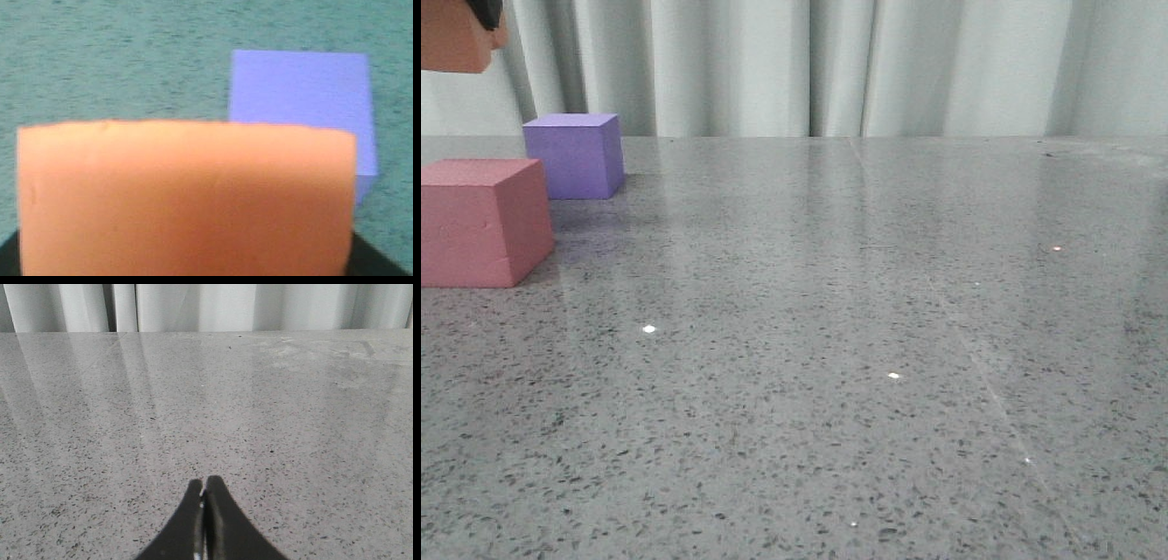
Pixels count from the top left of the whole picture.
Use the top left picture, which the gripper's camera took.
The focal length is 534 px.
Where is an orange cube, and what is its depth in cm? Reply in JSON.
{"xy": [184, 231], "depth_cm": 8.4}
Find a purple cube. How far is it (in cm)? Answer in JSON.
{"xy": [303, 108], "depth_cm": 23.2}
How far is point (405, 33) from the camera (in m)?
0.323
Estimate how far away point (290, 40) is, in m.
0.326
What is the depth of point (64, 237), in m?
0.085
